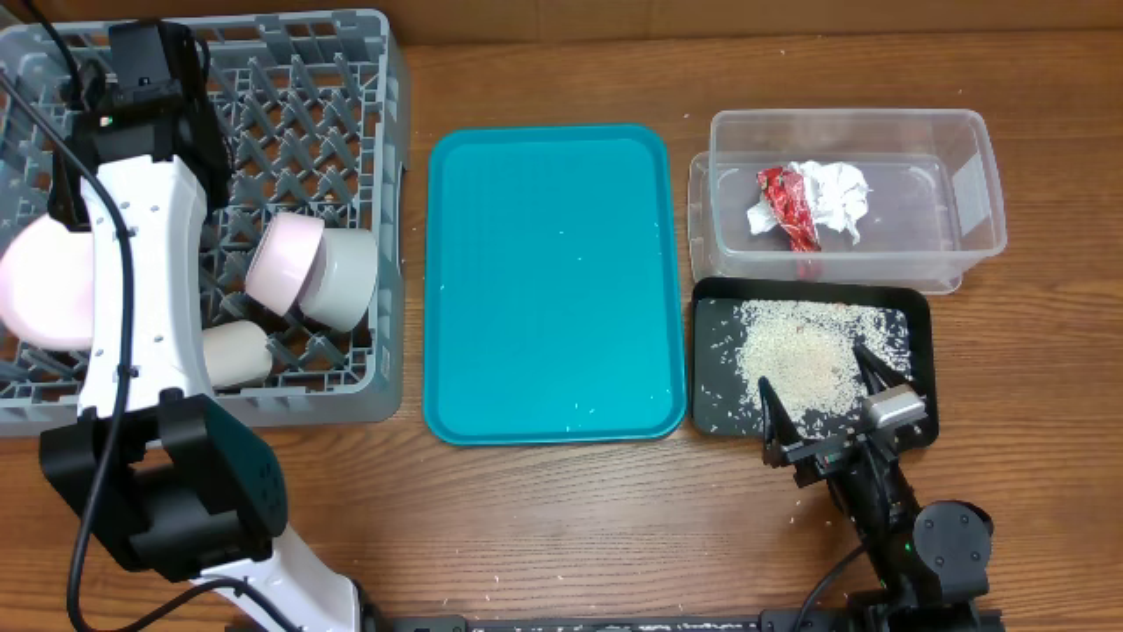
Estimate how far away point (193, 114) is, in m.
0.550
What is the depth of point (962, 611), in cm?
64.1
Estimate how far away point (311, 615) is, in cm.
60.7
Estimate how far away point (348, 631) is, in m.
0.657
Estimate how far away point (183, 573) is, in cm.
50.2
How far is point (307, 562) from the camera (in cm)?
61.5
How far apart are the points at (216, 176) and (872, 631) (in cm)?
63.1
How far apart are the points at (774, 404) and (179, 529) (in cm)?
48.0
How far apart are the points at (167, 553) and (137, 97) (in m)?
0.326
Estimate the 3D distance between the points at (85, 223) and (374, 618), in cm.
40.5
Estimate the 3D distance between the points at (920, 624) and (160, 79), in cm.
71.2
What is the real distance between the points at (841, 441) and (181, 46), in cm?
61.5
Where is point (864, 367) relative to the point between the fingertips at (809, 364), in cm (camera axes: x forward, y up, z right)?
0.4, -0.4, 5.2
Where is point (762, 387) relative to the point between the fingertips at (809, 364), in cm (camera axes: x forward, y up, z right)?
-1.3, -2.0, -4.7
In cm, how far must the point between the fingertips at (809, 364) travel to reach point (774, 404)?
6.2
